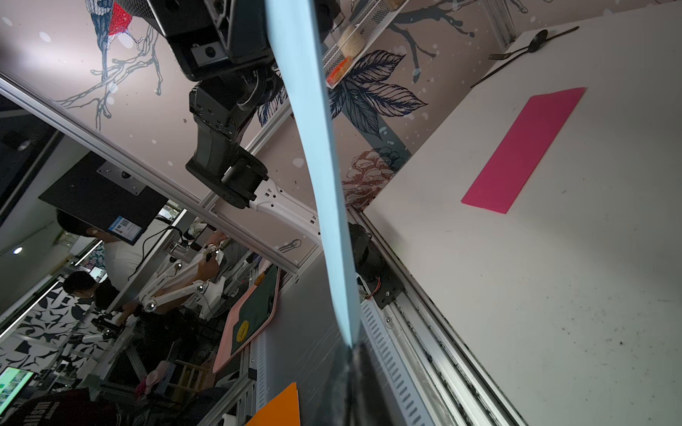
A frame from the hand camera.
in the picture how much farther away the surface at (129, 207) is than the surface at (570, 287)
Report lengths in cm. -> Approximately 44.6 cm.
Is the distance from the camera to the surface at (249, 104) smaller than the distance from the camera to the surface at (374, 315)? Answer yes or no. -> Yes
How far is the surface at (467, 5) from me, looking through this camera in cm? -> Around 75.7 cm.
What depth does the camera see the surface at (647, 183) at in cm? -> About 34.8 cm from the camera.
